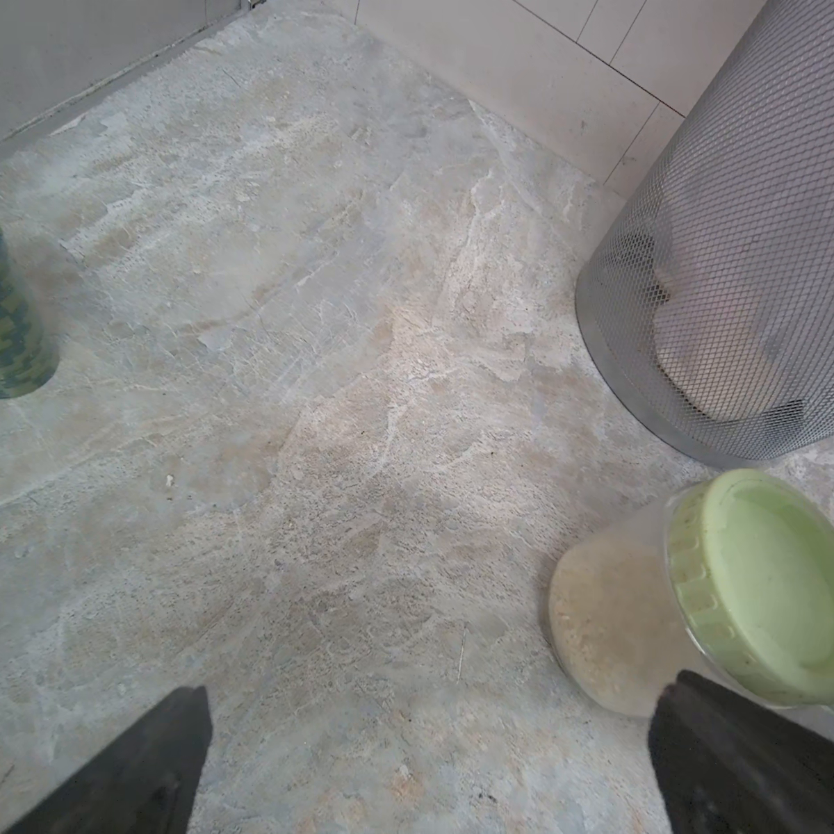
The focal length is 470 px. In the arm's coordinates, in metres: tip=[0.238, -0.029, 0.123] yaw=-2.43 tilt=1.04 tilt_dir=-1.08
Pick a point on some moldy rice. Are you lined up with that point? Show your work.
Moldy rice: pixel (589, 650)
Spot straight below the gripper: (327, 717)
Error right in the picture ≈ 0.113 m
Error up in the picture ≈ 0.025 m
Picture right, in the arm's axes = (cos(yaw), sin(yaw)) = (cos(-2.43), sin(-2.43)) = (-0.757, -0.653)
Picture up, in the arm's axes = (-sin(yaw), cos(yaw)) = (0.653, -0.757)
Move = error right · picture right + error up · picture up = 0.113 · (-0.757, -0.653) + 0.025 · (0.653, -0.757) = (-0.069, -0.093) m
New position = tip + move = (0.238, -0.029) + (-0.069, -0.093) = (0.169, -0.122) m
Distance to move = √((-0.069)² + (-0.093)²) = 0.116 m
Lined up (within 0.02 m)? 0.116 ≥ 0.02, so no
